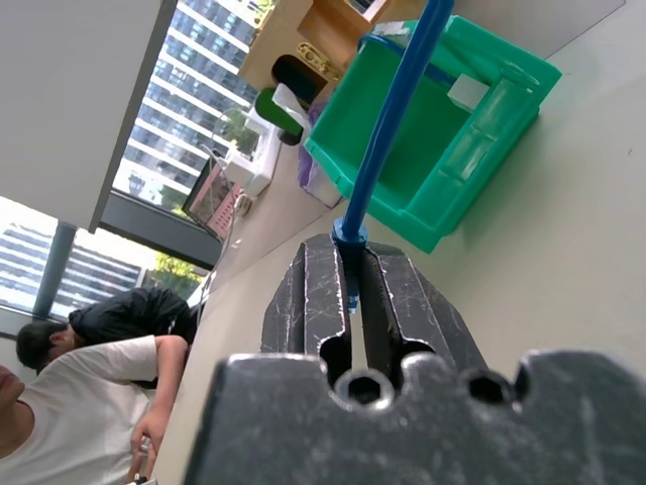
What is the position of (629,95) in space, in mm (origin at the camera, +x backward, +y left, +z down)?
(-192, -152, -71)

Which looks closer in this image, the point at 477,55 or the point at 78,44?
the point at 477,55

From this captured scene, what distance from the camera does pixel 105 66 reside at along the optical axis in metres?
0.775

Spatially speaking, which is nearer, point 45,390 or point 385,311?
point 385,311

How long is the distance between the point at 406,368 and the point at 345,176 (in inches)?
8.21

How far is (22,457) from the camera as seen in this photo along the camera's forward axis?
0.846 m

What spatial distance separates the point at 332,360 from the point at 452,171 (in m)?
0.188

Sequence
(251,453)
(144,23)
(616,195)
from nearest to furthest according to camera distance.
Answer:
(251,453)
(616,195)
(144,23)

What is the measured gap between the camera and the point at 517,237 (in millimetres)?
221

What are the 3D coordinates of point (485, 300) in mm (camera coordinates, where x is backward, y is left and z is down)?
(-222, -94, 33)

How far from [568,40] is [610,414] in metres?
0.264

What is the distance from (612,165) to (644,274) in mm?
56

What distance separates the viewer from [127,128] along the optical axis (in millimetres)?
868

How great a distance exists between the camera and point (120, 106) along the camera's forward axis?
32.53 inches

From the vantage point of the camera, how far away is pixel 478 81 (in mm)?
238

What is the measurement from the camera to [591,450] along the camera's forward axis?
3.9 centimetres

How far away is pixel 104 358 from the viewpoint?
91.7cm

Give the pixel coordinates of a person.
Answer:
(96,403)
